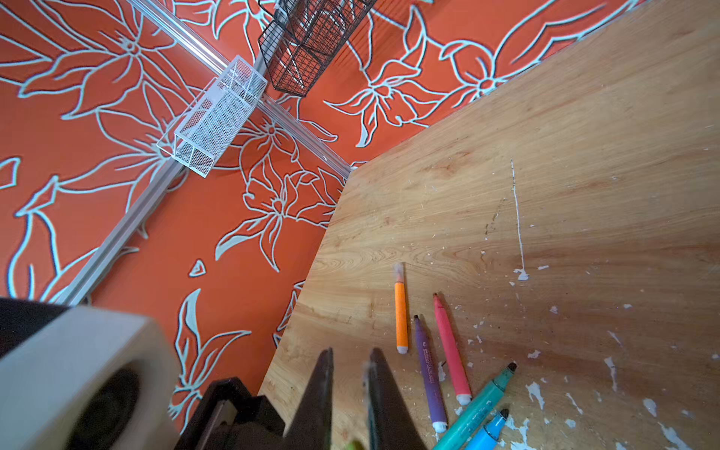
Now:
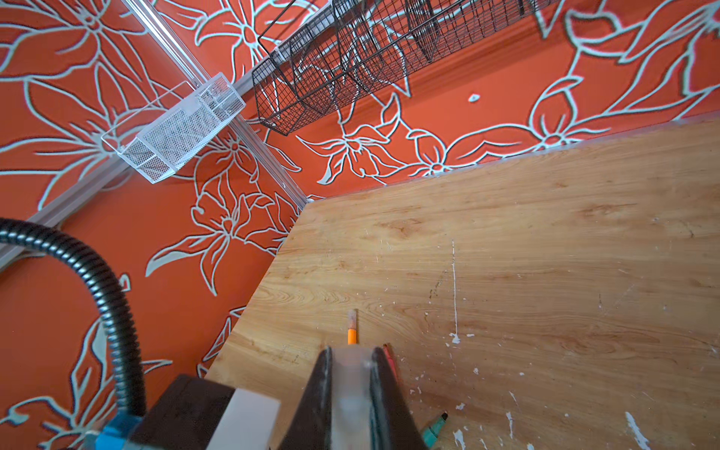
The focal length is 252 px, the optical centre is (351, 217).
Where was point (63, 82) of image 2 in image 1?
[122, 105]
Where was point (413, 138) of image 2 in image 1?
[448, 57]
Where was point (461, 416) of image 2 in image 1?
[536, 366]
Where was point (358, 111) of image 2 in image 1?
[378, 47]
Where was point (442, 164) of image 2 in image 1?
[492, 78]
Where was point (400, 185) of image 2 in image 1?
[443, 120]
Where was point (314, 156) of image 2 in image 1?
[346, 118]
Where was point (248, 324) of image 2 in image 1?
[308, 294]
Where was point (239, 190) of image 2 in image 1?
[283, 171]
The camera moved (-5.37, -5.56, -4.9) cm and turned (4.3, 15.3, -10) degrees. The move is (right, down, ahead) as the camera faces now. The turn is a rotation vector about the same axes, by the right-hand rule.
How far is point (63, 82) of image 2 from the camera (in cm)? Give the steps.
Same point in image 1: (122, 105)
Lens distortion: small, but non-square pixels can throw off triangulation
Depth by eye: about 50.3 cm
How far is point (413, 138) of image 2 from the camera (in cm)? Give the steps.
Same point in image 1: (448, 57)
Lens distortion: small, but non-square pixels can throw off triangulation
Depth by eye: about 61.8 cm
